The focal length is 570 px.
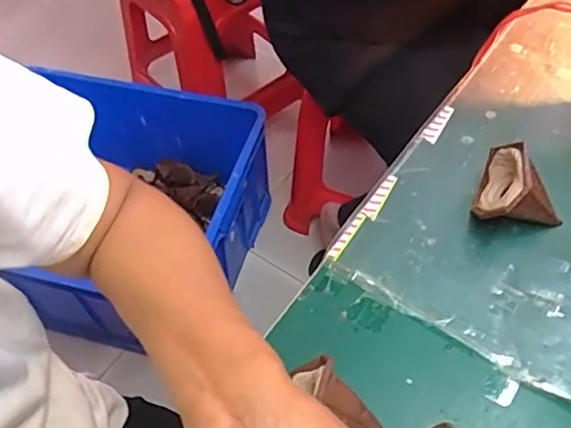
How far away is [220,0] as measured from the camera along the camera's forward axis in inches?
46.18

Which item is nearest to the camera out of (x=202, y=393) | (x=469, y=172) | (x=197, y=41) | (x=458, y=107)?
(x=202, y=393)

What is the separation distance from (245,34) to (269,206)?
22.27 inches

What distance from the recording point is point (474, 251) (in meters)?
0.450

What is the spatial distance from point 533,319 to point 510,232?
0.079 meters

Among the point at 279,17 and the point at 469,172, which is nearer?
the point at 469,172

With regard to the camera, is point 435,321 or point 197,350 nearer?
point 197,350

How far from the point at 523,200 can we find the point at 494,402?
5.90 inches

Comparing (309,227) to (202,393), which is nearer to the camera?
(202,393)

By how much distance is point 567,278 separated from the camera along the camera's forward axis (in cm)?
42.7

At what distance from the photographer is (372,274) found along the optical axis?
43.9cm

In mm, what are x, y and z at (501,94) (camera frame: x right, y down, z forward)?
(210, -117, 557)

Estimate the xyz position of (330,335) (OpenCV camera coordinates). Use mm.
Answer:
(33, 88, 414)

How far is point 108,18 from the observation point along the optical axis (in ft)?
7.508

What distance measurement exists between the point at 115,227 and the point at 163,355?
4.18 inches

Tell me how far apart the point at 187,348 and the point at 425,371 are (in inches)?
7.34

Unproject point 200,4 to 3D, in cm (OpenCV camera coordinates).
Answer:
(-17.2, -42.4, 117.0)

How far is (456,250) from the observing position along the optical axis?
1.478ft

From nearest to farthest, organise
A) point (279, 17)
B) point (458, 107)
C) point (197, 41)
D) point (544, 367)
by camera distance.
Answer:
point (544, 367) → point (458, 107) → point (279, 17) → point (197, 41)

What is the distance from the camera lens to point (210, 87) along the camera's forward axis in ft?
4.190

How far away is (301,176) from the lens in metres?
1.277

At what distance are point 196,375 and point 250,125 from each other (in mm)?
946

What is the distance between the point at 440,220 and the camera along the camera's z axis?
46.7cm
